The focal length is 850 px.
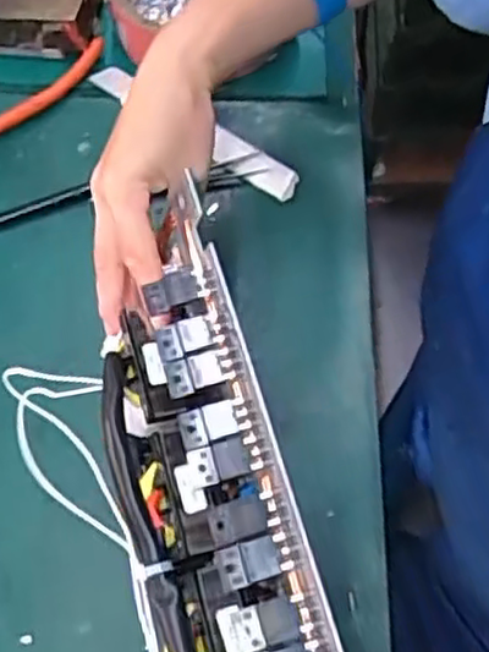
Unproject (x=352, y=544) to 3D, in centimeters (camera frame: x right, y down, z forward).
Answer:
(5.7, 11.5, 47.7)

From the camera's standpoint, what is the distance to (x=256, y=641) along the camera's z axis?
34.8cm

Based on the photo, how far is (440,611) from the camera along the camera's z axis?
0.472m

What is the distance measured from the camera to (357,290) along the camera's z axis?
530 mm

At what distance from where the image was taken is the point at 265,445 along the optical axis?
14.45 inches

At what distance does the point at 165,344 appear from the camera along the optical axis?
0.383m

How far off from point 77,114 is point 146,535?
30.5 centimetres

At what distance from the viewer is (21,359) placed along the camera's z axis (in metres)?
0.507

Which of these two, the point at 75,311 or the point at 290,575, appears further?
the point at 75,311

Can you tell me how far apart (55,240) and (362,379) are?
8.23 inches

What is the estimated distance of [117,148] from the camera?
399 millimetres

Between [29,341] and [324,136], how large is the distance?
23.2 centimetres

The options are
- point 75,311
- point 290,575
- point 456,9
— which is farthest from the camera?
point 75,311

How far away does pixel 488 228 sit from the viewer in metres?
0.263

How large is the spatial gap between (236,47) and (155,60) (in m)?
0.041

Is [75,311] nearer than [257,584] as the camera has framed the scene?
No

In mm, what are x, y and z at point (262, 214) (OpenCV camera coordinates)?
(11, -72, 545)

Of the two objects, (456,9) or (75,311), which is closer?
(456,9)

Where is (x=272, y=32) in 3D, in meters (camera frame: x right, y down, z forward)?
(0.014, -0.151, 0.425)

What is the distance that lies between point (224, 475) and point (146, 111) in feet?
0.565

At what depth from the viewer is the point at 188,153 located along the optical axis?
406mm

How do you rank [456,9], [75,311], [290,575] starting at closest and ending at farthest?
[290,575] < [456,9] < [75,311]

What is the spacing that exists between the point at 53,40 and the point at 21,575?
1.096 ft
